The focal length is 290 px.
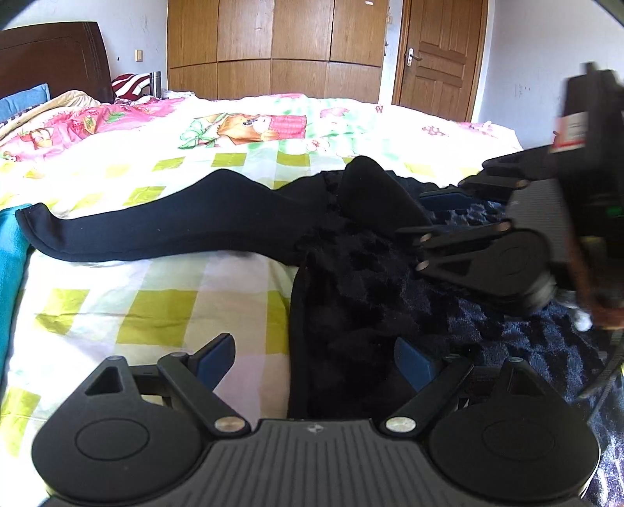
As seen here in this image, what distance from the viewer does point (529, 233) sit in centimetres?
12.1

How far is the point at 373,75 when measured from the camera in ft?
5.887

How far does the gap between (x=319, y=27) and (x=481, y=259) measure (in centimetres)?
220.8

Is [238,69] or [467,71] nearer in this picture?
[238,69]

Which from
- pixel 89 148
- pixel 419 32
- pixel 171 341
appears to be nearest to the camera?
pixel 171 341

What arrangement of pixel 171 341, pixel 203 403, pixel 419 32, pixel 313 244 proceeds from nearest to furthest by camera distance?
pixel 203 403 → pixel 171 341 → pixel 313 244 → pixel 419 32

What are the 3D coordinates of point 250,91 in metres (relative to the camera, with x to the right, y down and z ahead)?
(-0.478, -1.332, 1.824)

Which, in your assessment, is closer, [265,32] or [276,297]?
[276,297]

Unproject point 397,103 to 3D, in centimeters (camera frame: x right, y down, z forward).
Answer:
(79.4, -159.6, 236.7)

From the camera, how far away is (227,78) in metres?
1.738

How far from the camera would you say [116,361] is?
3.11 inches

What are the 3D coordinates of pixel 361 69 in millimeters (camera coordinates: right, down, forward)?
(345, -1492, 1760)

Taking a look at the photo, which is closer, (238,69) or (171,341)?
(171,341)

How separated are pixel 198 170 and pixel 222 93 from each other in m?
1.905

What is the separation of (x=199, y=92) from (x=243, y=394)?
7.634 ft

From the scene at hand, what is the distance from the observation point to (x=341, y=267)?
9.29 inches

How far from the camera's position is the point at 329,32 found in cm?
155.4

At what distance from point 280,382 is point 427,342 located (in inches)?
4.09

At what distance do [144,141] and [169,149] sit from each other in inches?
2.59

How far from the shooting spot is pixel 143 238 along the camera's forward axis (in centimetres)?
25.4

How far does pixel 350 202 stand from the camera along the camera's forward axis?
11.09 inches

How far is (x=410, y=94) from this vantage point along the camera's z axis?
7.554ft

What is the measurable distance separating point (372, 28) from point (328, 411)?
233.8cm
